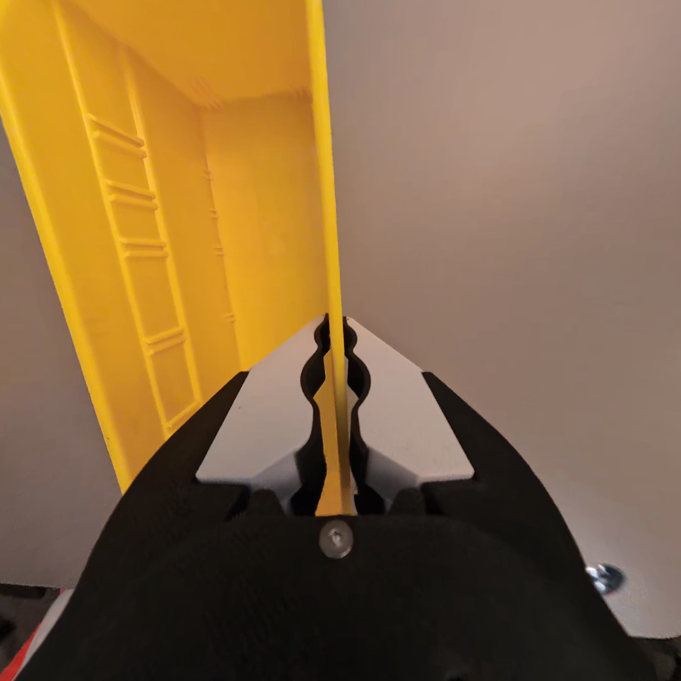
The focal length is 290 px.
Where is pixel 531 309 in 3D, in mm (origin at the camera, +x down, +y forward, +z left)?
(-20, 188, -126)

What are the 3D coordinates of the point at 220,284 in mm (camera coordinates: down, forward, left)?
(-37, 192, 81)

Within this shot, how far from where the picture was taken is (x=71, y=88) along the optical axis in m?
0.11

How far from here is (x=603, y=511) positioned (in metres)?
0.22

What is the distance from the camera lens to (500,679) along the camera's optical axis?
0.121 feet

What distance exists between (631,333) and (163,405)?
0.29m

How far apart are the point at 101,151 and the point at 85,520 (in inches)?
13.68

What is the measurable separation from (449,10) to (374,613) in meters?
0.25

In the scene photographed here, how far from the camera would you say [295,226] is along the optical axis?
0.18m

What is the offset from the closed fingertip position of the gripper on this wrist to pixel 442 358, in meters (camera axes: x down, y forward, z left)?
(0.026, 0.050, -0.074)

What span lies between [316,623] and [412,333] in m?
0.17

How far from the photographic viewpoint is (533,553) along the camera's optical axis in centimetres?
5.2

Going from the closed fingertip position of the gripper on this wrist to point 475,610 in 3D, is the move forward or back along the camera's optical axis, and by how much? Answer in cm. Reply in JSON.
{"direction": "back", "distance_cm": 11.1}

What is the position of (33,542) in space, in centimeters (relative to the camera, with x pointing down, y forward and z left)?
(21.7, 30.6, 32.8)

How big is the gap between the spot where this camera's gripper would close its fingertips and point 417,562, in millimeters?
118

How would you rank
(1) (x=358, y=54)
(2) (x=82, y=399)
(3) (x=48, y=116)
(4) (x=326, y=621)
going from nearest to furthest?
(4) (x=326, y=621), (3) (x=48, y=116), (1) (x=358, y=54), (2) (x=82, y=399)

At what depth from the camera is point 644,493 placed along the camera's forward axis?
214mm

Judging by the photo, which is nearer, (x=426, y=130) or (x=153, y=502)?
(x=153, y=502)

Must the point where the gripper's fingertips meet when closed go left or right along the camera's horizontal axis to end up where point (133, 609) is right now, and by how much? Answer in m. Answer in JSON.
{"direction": "left", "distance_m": 0.029}

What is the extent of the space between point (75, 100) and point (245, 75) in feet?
0.26

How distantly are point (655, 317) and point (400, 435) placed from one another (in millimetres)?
216

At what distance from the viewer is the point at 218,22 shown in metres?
0.12

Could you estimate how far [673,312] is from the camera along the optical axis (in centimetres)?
17.9

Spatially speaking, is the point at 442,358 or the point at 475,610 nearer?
the point at 475,610

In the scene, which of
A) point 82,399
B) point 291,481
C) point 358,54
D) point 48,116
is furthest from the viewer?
point 82,399

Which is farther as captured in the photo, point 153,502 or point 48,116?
point 48,116

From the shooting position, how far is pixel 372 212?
0.599ft
